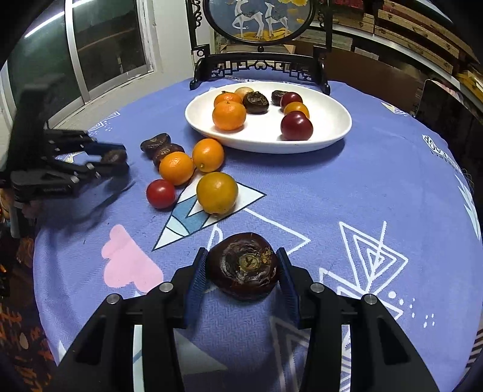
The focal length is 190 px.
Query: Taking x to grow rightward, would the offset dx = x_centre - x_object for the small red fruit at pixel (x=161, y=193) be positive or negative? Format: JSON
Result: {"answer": "positive"}
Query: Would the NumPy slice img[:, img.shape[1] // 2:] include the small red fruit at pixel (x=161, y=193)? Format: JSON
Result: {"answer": "no"}
